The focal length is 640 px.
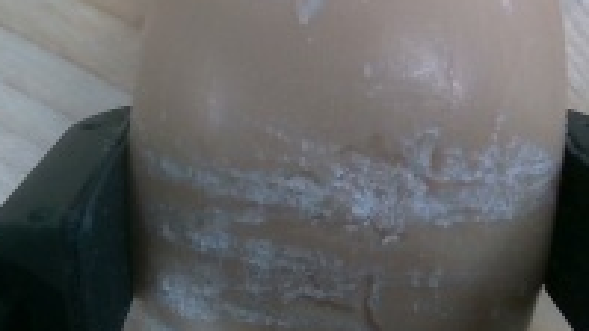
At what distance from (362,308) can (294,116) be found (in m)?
0.02

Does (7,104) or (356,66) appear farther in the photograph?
(7,104)

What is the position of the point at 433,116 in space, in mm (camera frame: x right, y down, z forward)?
(15, -5, 68)

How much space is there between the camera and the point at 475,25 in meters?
0.07

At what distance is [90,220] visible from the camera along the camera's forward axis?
6.9 cm

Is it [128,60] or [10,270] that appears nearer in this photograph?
[10,270]

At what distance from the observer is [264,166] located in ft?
0.23

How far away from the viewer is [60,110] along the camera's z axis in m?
0.11

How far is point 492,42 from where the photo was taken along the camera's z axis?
0.223 ft

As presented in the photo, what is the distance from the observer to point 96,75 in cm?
11.0

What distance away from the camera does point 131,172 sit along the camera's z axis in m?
0.08

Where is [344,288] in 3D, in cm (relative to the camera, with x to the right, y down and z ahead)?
(0.6, 1.4, 7.3)

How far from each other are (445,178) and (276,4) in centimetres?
2.6

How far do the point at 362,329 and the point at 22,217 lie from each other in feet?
0.13

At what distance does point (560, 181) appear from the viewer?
0.281 ft

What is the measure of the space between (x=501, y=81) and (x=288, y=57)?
0.076 ft

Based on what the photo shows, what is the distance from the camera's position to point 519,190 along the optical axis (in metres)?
0.07

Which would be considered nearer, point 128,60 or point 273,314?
point 273,314

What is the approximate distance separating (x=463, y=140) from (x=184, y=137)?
0.100 feet

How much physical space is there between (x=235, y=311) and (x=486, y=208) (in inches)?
1.23

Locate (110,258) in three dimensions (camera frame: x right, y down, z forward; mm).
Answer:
(-21, 11, 75)
